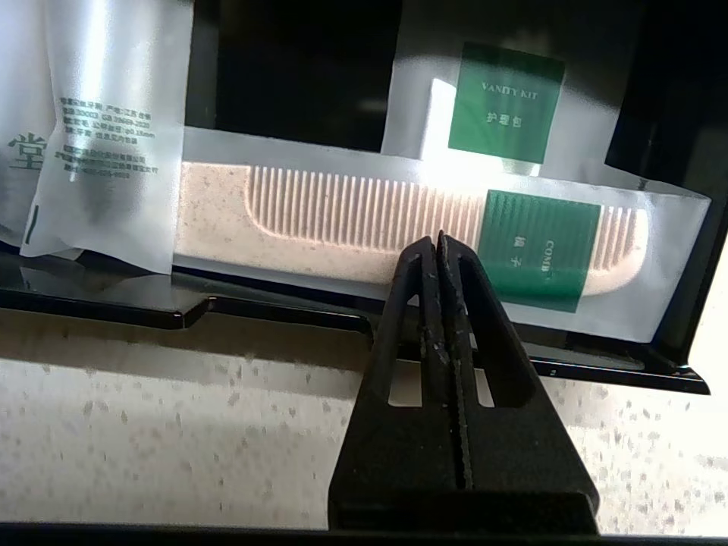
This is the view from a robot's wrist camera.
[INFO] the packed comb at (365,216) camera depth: 13.5 cm.
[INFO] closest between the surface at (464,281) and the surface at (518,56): The surface at (464,281).
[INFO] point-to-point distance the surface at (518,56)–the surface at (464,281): 7.4 cm.
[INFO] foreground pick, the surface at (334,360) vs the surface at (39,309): The surface at (39,309).
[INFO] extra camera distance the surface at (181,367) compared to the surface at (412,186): 4.4 cm.
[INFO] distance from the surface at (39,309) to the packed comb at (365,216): 8.0 cm.
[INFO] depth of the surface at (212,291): 13.4 cm.
